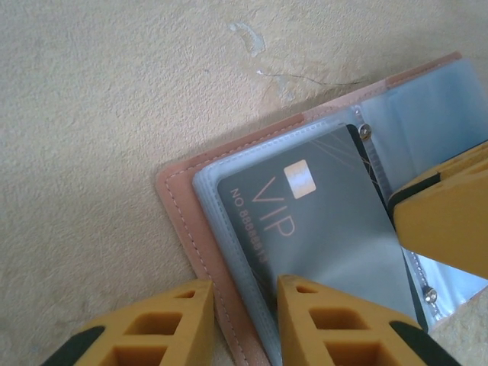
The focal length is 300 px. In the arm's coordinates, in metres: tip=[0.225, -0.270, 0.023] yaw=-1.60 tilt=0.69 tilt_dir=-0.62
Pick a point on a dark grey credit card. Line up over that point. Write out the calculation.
Dark grey credit card: pixel (327, 229)
Where the gripper would land: (243, 289)
Gap right in the picture ≈ 0.028 m
Gap up in the picture ≈ 0.018 m
Picture right, in the arm's axes = (cos(yaw), sin(yaw)) = (cos(-1.60), sin(-1.60)) = (-0.029, -1.000)
Picture up, in the arm's axes = (-sin(yaw), cos(yaw)) = (1.000, -0.029)
Move = gap right × picture right + gap up × picture up = 0.028 × (-0.029, -1.000) + 0.018 × (1.000, -0.029) = (0.017, -0.029) m
New position = tip + move = (0.225, -0.270) + (0.017, -0.029) = (0.242, -0.299) m
Length of the move = √(0.017² + (-0.029)²) = 0.034 m
Lined up to begin with (within 0.02 m)? 0.034 ≥ 0.02, so no
